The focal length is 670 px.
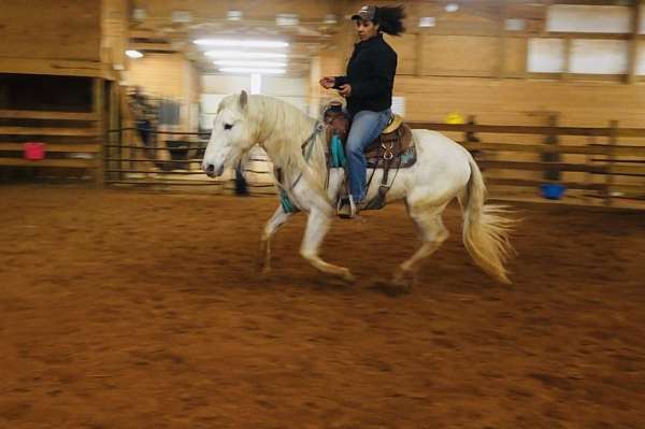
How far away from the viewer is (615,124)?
1229 centimetres

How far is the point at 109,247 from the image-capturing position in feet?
24.3

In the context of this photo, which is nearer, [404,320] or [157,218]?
[404,320]

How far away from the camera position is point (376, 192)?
5.91m

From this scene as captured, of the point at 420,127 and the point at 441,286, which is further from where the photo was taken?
the point at 420,127

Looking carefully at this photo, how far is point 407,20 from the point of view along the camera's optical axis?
16.2 m

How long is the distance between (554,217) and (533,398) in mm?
7442

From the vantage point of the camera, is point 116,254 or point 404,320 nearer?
point 404,320

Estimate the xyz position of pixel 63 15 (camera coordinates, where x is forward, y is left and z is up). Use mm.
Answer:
(14641, 5608, 4314)

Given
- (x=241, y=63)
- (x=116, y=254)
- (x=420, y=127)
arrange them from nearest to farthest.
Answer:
(x=116, y=254)
(x=420, y=127)
(x=241, y=63)

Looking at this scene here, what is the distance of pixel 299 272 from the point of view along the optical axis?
21.2 ft

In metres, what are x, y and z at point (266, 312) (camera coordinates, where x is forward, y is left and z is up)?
(5.02, 0.42, -0.73)

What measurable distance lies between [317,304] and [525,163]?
8137 mm

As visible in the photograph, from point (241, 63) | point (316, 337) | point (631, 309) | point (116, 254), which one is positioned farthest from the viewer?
point (241, 63)

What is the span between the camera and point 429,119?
1611cm

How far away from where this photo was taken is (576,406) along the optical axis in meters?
3.46

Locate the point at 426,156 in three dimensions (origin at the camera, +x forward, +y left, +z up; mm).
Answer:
(5980, -919, 514)

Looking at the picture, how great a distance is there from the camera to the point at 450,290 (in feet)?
19.5

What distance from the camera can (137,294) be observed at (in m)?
5.47

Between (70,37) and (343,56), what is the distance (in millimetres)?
6073

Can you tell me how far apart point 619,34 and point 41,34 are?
13.4 metres

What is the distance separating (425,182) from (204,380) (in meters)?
3.02

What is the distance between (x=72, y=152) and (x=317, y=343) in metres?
11.7
